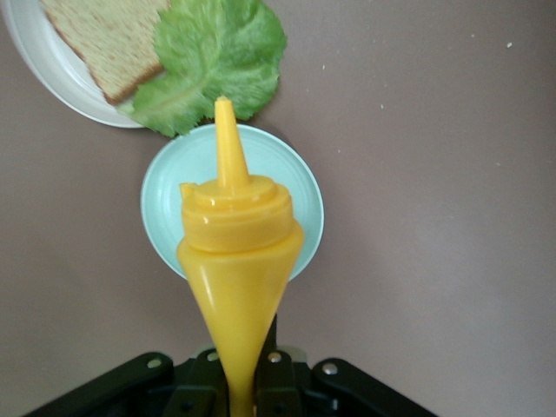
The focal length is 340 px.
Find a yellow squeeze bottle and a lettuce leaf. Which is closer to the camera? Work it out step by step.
Yellow squeeze bottle: pixel (240, 247), depth ≈ 11.3 cm
Lettuce leaf: pixel (219, 48), depth ≈ 30.6 cm
Depths: 11.3 < 30.6
Closer: yellow squeeze bottle
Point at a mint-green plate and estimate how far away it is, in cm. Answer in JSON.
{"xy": [186, 160], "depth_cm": 36.2}
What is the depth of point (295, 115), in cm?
35.0
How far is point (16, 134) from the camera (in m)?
0.371
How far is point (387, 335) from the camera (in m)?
0.441
